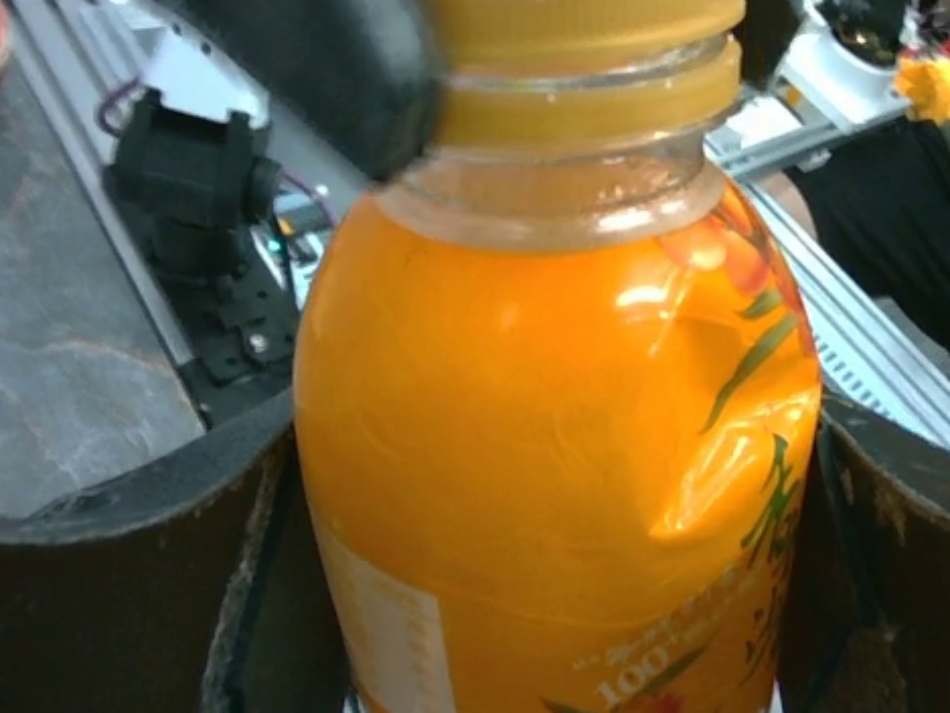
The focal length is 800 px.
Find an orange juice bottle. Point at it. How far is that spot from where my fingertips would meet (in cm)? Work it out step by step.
Where the fingertips would meet: at (566, 338), depth ≈ 14.9 cm
Orange juice bottle: at (556, 389), depth ≈ 7.0 cm
Ahead = object depth - fingertip depth = 7.0 - 14.9 = -7.9 cm
Right of the fingertips ≈ 0.0 cm
Down from the fingertips ≈ -0.5 cm
Distance = sqrt(ahead^2 + right^2 + down^2) = sqrt((-7.9)^2 + 0.0^2 + (-0.5)^2) = 7.9 cm
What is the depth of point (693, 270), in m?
0.077
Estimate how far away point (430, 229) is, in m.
0.075
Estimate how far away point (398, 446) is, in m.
0.073
